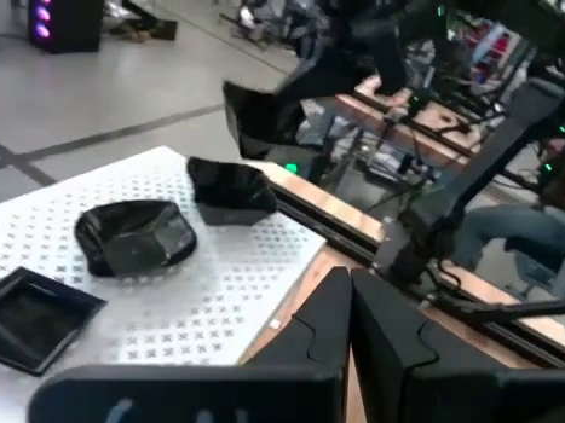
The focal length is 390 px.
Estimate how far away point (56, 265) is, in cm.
27.8
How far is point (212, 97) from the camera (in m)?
3.279
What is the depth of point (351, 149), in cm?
272.9
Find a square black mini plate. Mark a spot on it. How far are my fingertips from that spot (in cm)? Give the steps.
Where the fingertips would meet: pixel (354, 289), depth ≈ 11.0 cm
Square black mini plate: pixel (27, 319), depth ≈ 22.9 cm
Forward = object depth − fingertip depth = 22.9 − 11.0 = 11.9 cm
Right of the fingertips ≈ -18.2 cm
Down from the fingertips ≈ 3.9 cm
Distance = √(forward² + right² + down²) = √(11.9² + (-18.2)² + 3.9²) = 22.1 cm
